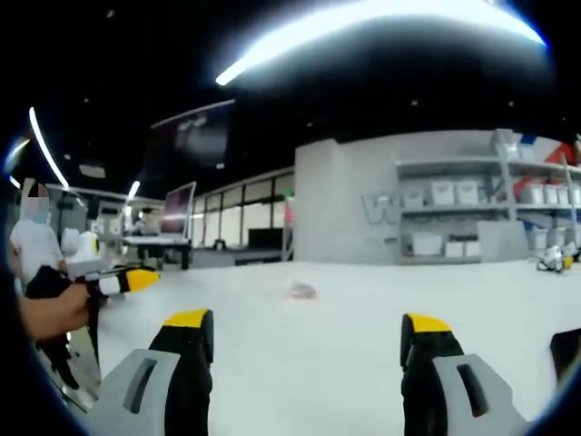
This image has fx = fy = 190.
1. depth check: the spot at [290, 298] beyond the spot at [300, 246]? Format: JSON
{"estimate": false}
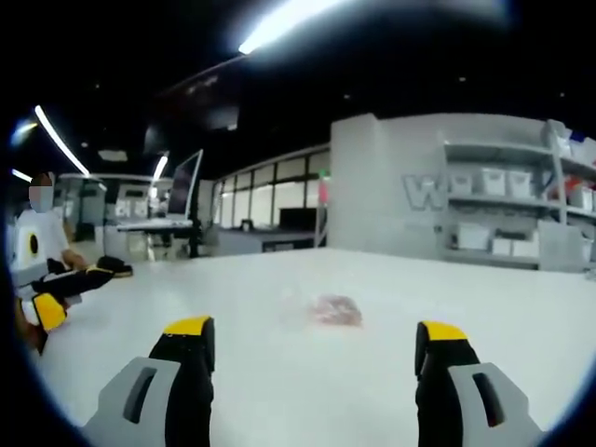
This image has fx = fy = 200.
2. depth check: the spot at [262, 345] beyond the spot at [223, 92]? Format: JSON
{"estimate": false}
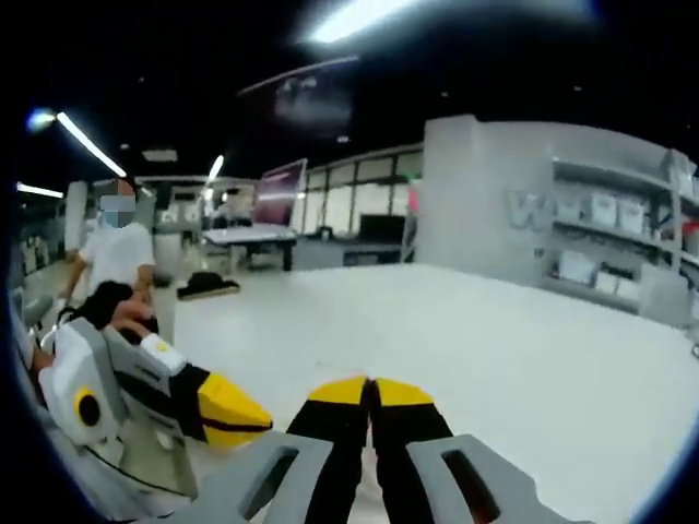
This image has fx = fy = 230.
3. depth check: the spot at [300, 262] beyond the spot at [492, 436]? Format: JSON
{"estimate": true}
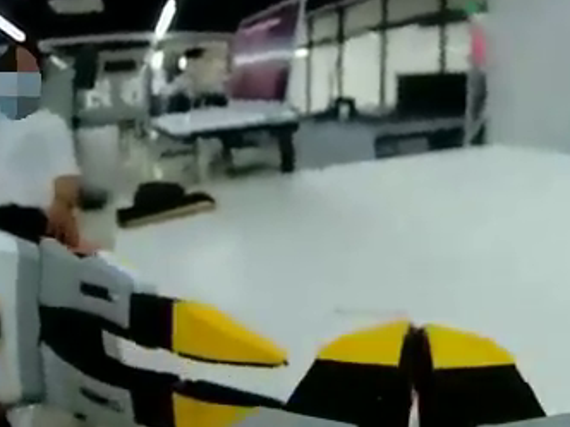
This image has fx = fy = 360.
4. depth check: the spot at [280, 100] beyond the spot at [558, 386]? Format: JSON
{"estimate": true}
